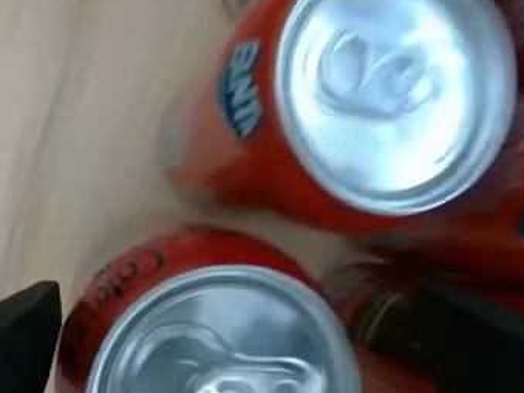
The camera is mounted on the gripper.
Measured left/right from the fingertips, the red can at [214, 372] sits 0.007 m to the left.
